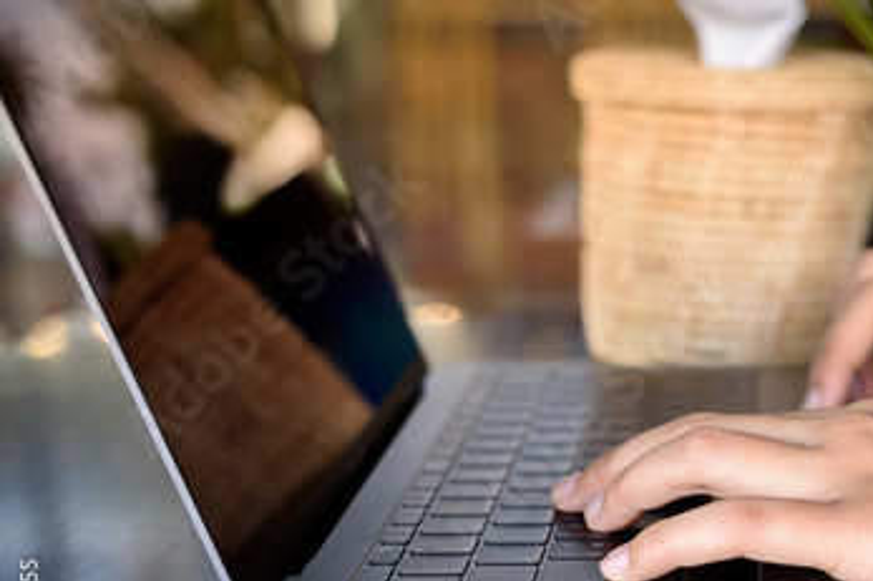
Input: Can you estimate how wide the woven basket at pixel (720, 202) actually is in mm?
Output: About 141mm.
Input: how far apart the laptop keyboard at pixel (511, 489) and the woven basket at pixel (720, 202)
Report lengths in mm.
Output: About 226mm.
